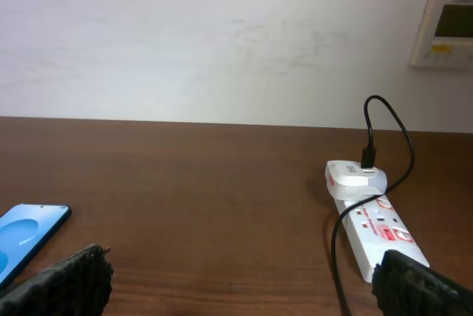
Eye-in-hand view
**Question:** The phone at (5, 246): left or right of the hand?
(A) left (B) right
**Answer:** A

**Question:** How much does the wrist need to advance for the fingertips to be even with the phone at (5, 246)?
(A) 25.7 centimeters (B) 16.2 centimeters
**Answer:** B

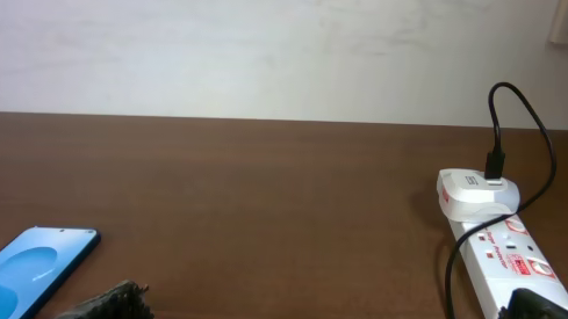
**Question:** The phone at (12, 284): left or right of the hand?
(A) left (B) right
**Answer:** A

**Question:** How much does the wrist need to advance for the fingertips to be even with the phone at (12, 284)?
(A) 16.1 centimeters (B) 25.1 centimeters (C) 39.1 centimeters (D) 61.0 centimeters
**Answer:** A

